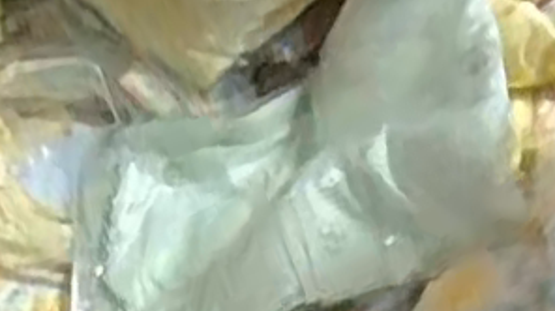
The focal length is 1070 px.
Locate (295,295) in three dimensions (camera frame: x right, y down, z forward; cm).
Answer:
(0.8, 6.6, 50.5)

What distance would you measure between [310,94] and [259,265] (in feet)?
0.48

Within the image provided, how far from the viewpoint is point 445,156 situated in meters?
0.49

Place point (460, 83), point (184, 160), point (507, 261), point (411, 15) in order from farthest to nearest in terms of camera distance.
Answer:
point (184, 160) > point (411, 15) > point (460, 83) > point (507, 261)

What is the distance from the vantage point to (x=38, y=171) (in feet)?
2.20

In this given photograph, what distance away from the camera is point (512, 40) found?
597 mm

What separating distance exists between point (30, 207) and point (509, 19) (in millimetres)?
302

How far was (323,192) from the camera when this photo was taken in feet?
1.71

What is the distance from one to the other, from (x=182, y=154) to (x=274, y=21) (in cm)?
10.4

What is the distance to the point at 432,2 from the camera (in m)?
0.58

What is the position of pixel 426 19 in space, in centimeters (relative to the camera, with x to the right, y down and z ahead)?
(8.1, -7.4, 58.4)

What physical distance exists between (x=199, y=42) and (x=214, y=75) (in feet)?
0.09

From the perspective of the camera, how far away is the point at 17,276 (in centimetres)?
64.7

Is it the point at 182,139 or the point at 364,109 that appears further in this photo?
the point at 182,139

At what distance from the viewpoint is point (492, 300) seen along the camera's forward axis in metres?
0.47

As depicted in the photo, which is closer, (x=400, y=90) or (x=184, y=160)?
(x=400, y=90)

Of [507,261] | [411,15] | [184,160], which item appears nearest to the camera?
[507,261]

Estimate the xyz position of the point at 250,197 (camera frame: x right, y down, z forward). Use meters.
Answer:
(-0.016, 0.025, 0.652)

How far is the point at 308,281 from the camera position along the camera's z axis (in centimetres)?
50.4

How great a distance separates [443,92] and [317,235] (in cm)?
10.0

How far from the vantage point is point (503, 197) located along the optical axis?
18.54 inches

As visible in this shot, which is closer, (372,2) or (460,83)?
(460,83)

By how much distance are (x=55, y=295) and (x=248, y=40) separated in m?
0.20
